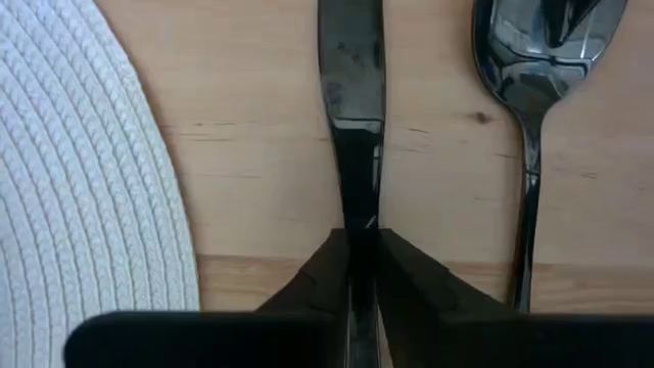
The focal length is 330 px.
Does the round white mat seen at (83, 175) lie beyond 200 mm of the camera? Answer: no
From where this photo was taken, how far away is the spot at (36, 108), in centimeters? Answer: 9.9 cm
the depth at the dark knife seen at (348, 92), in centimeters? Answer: 10.1 cm
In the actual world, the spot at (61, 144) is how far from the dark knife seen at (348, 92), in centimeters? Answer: 8.9 cm
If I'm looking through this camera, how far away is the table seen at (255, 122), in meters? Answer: 0.106 m
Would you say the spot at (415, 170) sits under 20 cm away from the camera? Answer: yes
